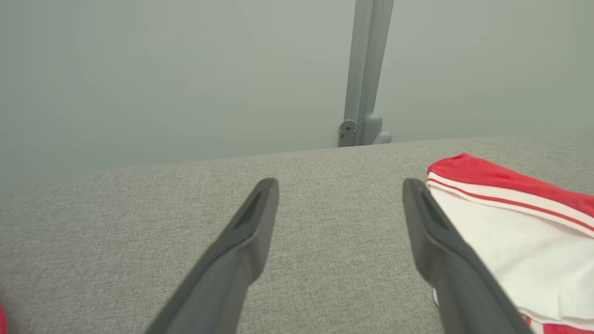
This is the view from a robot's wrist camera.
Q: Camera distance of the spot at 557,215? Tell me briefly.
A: 199 mm from the camera.
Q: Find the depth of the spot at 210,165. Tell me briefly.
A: Estimated at 316 mm.
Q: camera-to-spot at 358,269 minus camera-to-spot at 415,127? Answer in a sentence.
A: That's about -479 mm.
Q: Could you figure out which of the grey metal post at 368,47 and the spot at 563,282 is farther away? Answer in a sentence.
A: The grey metal post at 368,47 is the more distant one.
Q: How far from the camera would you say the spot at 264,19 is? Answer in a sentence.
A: It's 490 mm away.
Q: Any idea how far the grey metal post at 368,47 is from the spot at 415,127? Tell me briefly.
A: About 225 mm.
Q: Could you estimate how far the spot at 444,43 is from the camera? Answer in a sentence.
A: The depth is 572 mm.
